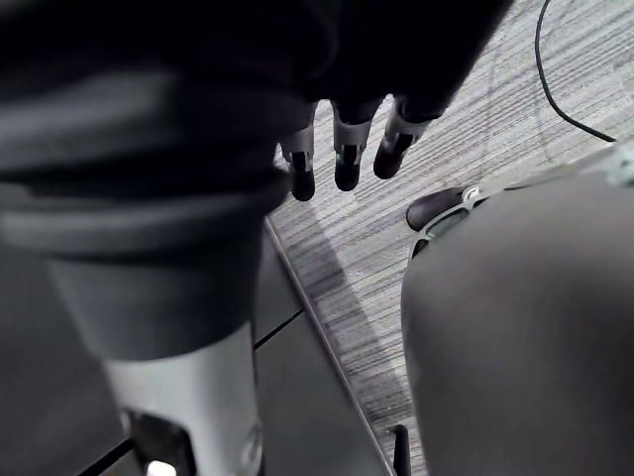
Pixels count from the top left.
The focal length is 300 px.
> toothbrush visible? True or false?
false
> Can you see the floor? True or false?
true
